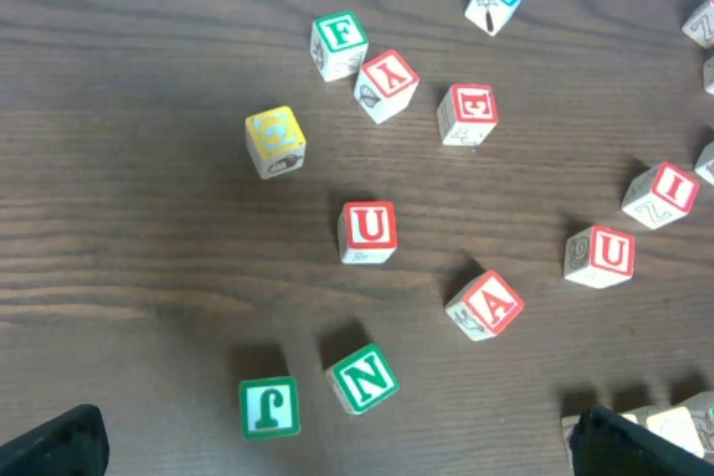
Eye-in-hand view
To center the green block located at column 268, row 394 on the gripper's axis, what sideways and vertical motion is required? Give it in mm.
Left 35 millimetres and down 100 millimetres

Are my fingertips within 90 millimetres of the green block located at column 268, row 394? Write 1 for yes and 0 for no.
0

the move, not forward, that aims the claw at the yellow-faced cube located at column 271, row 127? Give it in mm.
Left 40 millimetres and up 19 millimetres

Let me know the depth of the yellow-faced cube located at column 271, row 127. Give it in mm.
297 millimetres

